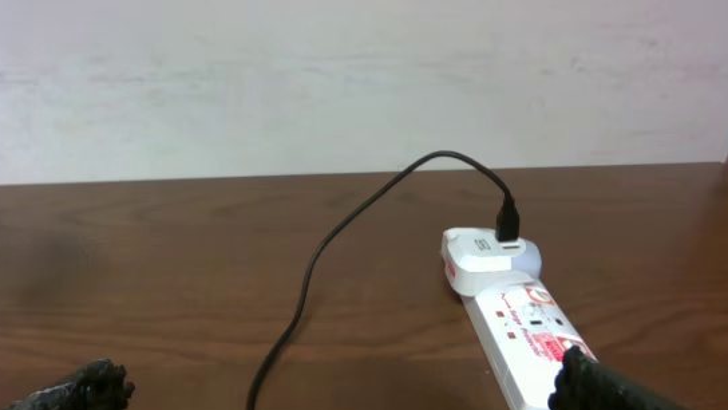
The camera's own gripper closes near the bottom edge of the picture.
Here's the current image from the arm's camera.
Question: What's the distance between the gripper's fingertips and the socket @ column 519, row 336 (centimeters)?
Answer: 24.6

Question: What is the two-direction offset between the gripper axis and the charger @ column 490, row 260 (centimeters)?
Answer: right: 12.0 and down: 7.9

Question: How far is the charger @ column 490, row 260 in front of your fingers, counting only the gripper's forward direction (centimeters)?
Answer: 21.9

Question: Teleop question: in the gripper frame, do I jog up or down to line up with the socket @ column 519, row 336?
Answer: down

